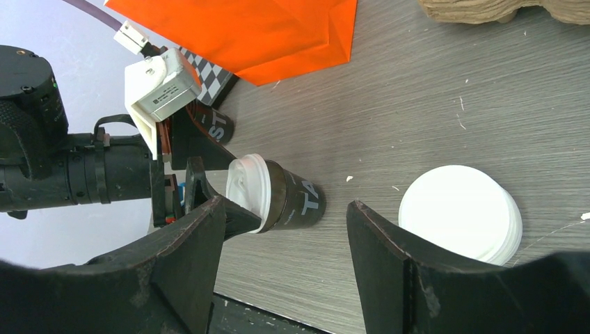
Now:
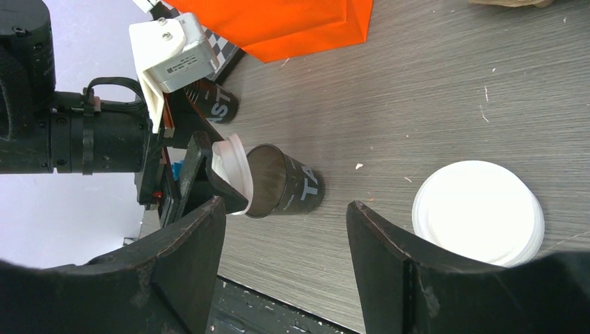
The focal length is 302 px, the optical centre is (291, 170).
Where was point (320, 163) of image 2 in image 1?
[313, 177]
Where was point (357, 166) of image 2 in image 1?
[348, 178]
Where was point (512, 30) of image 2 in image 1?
[480, 44]
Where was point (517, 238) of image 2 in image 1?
[495, 236]
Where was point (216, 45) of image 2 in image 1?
[211, 72]
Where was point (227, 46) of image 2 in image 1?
[222, 73]
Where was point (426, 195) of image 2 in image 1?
[409, 201]
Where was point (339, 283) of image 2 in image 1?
[336, 294]
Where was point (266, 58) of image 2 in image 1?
[258, 81]
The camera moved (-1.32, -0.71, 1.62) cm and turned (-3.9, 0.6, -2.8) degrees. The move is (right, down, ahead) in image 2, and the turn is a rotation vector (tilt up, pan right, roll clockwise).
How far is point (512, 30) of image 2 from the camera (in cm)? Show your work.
In image 1: (480, 44)
Lens distortion: small
Without the rotation = (480, 44) rotated by (3.9, -0.6, 2.8) degrees = (488, 30)
Shift in x = 488 − 512 = -24 px
Pixels from centre = 488 − 291 = 197 px
Depth = (focal length × move right − pixels from centre × move ahead) / shift = (302 × (-1.32) − 197 × 1.62) / (-24) = (-398.64 − 319.14) / (-24) = -717.78 / (-24) = 29.9 cm
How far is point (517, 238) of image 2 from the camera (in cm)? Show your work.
In image 1: (495, 236)
Lens distortion: small
Without the rotation = (495, 236) rotated by (3.9, -0.6, 2.8) degrees = (485, 224)
Shift in x = 485 − 517 = -32 px
Pixels from centre = 485 − 291 = 194 px
Depth = (focal length × move right − pixels from centre × move ahead) / shift = (302 × (-1.32) − 194 × 1.62) / (-32) = (-398.64 − 314.28) / (-32) = -712.92 / (-32) = 22.3 cm
